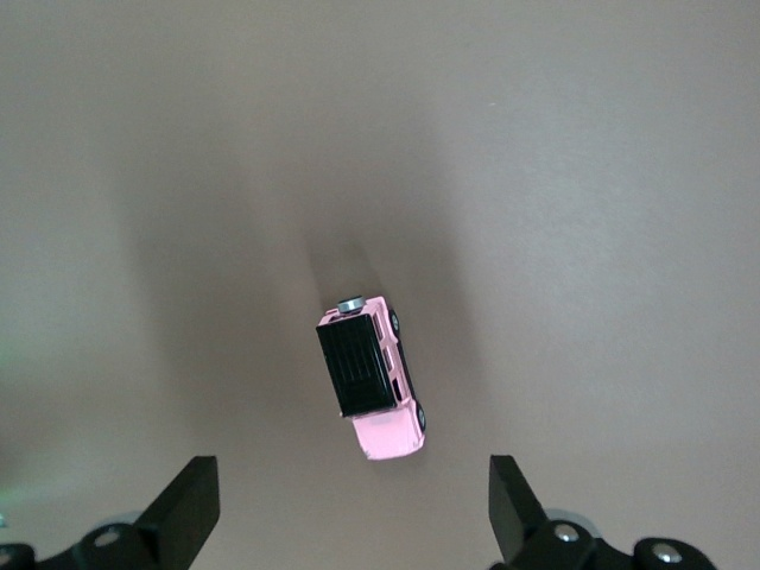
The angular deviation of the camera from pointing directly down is 15°.
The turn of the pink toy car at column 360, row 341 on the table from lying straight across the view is 73°.
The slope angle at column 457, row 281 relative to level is 0°.
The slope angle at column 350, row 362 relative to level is 2°.
